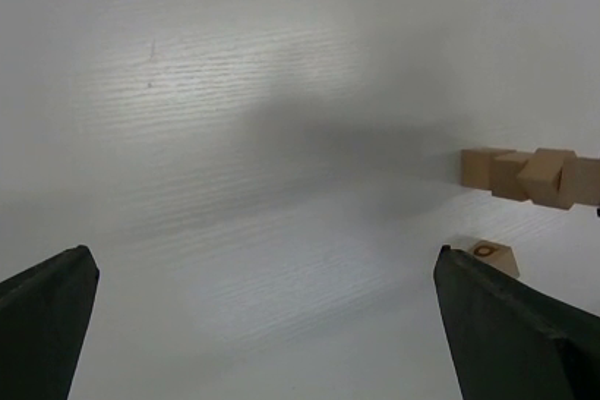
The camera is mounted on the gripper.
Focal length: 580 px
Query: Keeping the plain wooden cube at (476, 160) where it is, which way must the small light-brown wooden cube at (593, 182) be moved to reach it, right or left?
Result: left
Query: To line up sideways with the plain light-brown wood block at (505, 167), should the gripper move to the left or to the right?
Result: right
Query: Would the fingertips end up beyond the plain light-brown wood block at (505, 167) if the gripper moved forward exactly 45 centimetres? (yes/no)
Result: yes
